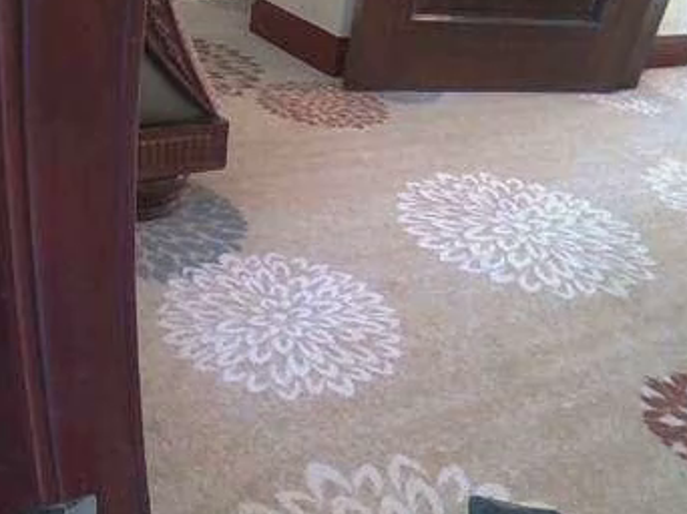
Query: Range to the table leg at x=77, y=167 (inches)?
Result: 14.9 inches
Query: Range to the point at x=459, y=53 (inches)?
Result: 76.8 inches
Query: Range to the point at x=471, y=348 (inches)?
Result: 41.4 inches
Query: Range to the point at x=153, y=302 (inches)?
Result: 39.9 inches
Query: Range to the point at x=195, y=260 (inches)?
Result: 44.1 inches
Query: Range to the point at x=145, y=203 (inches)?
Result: 48.2 inches
